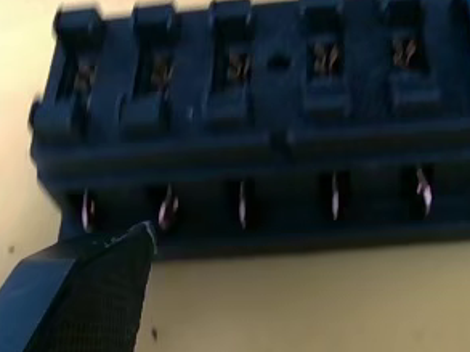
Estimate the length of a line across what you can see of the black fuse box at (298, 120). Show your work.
Actual span ≈ 5.0 cm
Opposite edges: (291, 0), (307, 247)
Span in the image = √((307 - 291)² + (247 - 0)²) = 248 px
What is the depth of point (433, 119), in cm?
10.4
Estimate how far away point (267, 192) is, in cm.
11.6
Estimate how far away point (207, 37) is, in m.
0.12
